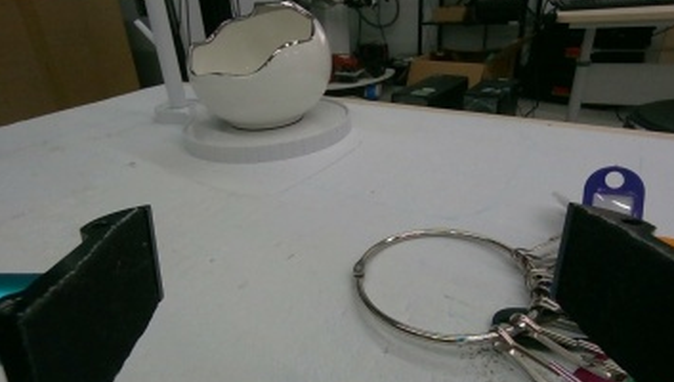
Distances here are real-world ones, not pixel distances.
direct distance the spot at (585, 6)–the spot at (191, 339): 1.474 m
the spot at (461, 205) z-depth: 0.263 m
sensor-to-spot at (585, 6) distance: 1.267 m
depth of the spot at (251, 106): 0.359 m
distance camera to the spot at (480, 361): 0.157 m
